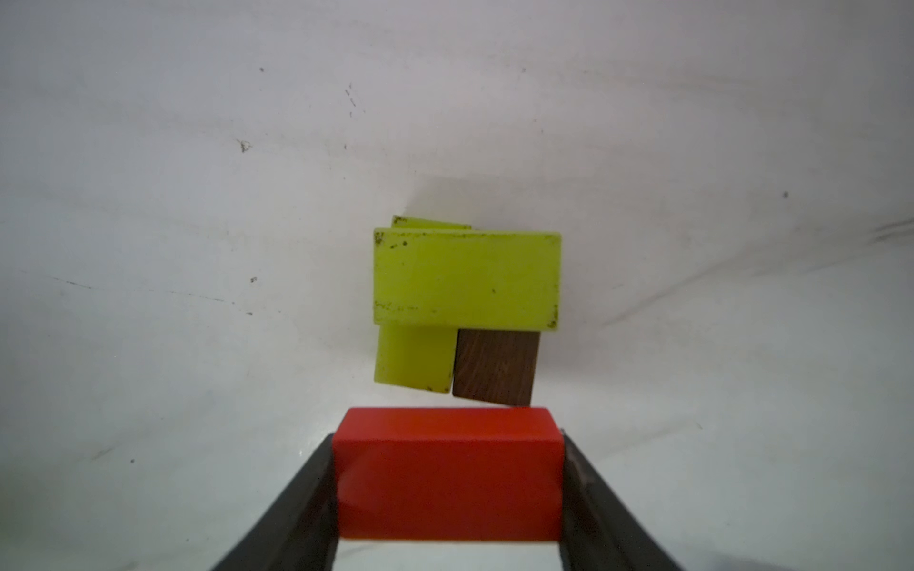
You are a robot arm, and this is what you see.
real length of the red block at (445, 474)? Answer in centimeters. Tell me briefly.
5.8 centimeters or so.
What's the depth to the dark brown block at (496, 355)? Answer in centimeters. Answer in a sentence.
Its depth is about 11.8 centimeters.
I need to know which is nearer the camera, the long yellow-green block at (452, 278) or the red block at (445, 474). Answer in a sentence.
It's the red block.
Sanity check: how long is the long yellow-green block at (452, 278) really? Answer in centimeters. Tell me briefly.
Somewhere around 5.9 centimeters.
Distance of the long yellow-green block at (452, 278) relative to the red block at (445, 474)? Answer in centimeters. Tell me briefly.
5.1 centimeters
